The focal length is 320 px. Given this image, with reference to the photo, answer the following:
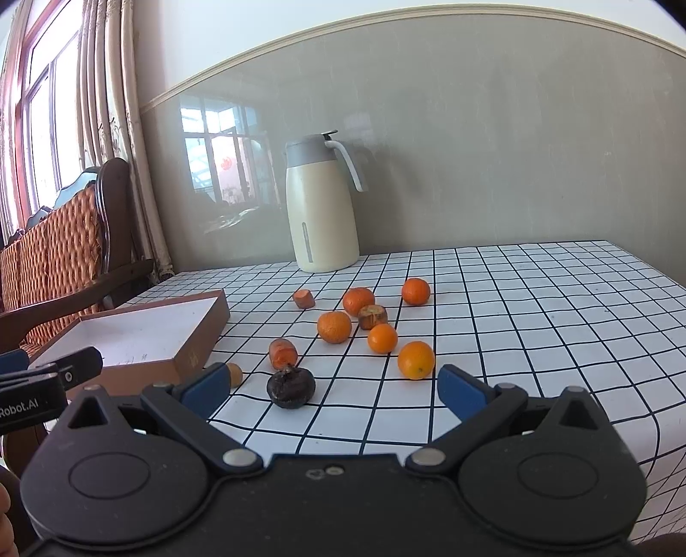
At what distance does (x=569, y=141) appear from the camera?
507 mm

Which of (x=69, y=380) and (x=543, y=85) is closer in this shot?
(x=69, y=380)

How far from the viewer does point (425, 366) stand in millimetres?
265

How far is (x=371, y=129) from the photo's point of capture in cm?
63.3

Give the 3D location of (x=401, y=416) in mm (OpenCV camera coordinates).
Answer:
(51, 98, 235)

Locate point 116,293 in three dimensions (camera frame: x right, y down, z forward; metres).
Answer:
(-0.604, 0.006, 0.733)

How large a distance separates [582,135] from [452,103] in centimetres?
31.3

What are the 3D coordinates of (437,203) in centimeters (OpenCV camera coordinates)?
(21.9, -19.1, 65.1)

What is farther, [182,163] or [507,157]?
[182,163]

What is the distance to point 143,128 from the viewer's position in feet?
2.578

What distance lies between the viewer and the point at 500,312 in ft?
1.169

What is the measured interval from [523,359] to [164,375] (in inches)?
14.02

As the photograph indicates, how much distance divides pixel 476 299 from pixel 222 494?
41.6 cm

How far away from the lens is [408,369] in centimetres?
26.8

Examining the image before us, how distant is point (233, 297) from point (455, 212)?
49.2cm

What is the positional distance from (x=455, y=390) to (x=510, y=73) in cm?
71.8

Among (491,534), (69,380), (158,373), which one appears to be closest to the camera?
(491,534)

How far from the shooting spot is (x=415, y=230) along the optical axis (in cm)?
68.5

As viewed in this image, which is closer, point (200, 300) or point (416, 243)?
point (200, 300)

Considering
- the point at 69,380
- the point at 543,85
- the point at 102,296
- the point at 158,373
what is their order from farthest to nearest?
the point at 102,296, the point at 543,85, the point at 158,373, the point at 69,380

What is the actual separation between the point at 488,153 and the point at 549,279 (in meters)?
0.322

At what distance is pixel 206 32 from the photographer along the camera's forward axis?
640mm

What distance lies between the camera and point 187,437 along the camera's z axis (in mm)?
61
